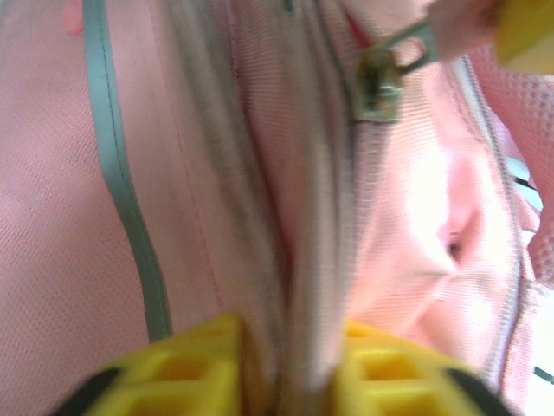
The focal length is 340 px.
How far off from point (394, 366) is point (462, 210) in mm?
51

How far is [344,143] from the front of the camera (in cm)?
6.7

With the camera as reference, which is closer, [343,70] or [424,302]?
[343,70]

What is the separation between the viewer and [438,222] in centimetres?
9.0

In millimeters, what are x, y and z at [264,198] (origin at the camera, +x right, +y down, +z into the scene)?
(-3, -3, 80)

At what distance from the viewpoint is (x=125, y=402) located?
5.4 centimetres

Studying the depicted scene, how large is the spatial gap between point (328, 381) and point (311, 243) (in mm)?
25

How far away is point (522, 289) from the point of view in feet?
0.324

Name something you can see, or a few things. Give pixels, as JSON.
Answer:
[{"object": "pink bag", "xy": [69, 217]}]

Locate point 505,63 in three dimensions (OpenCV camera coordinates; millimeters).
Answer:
(33, -21, 48)

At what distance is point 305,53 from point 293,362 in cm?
6.3

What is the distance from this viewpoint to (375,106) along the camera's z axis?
2.54 inches

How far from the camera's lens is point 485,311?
0.308 ft

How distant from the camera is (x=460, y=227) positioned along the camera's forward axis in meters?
0.096

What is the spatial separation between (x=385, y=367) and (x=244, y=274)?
35mm

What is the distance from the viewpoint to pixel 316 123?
0.068 m

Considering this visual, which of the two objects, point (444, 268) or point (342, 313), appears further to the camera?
point (444, 268)

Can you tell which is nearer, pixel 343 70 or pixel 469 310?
pixel 343 70
